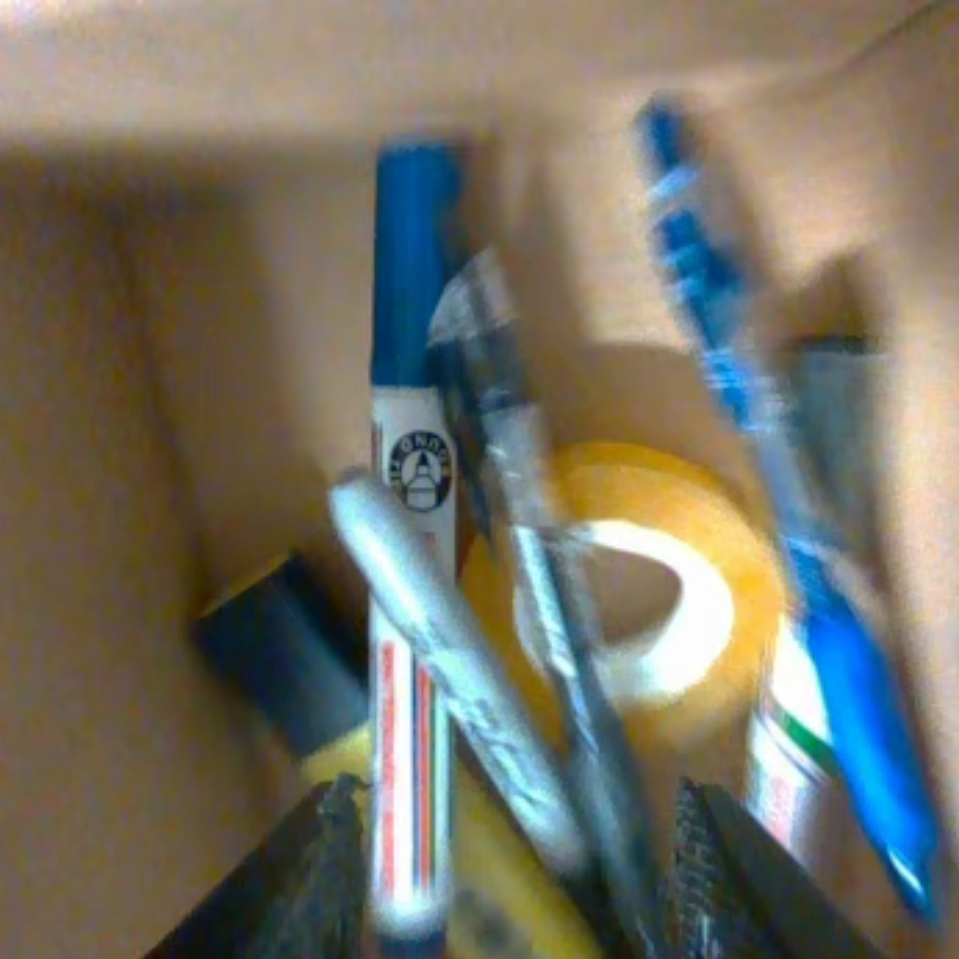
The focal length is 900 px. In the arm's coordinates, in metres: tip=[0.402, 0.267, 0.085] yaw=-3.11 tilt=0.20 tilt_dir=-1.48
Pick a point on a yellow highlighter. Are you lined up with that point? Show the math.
Yellow highlighter: at (275, 641)
Spot straight below the gripper: (530, 617)
Offset right in the picture ≈ -0.046 m
Offset up in the picture ≈ -0.008 m
Picture right, in the arm's axes = (cos(yaw), sin(yaw)) = (cos(-3.11), sin(-3.11)) = (-1.000, -0.032)
Picture up, in the arm's axes = (-sin(yaw), cos(yaw)) = (0.032, -1.000)
Move = offset right · picture right + offset up · picture up = -0.046 · (-1.000, -0.032) + (-0.008) · (0.032, -1.000) = (0.046, 0.009) m
Goal = tip + move = (0.402, 0.267) + (0.046, 0.009) = (0.448, 0.276) m
Length of the move = √(0.046² + 0.009²) = 0.047 m
Lined up (within 0.02 m)? 0.047 ≥ 0.02, so no
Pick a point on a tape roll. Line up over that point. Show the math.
Tape roll: at (652, 511)
Spot straight below the gripper: (530, 617)
Offset right in the picture ≈ 0.022 m
Offset up in the picture ≈ 0.016 m
Picture right, in the arm's axes = (cos(yaw), sin(yaw)) = (cos(-3.11), sin(-3.11)) = (-1.000, -0.032)
Picture up, in the arm's axes = (-sin(yaw), cos(yaw)) = (0.032, -1.000)
Move = offset right · picture right + offset up · picture up = 0.022 · (-1.000, -0.032) + 0.016 · (0.032, -1.000) = (-0.021, -0.017) m
Goal = tip + move = (0.402, 0.267) + (-0.021, -0.017) = (0.381, 0.250) m
Length of the move = √((-0.021)² + (-0.017)²) = 0.027 m
Already lined up (within 0.02 m)? 0.027 ≥ 0.02, so no
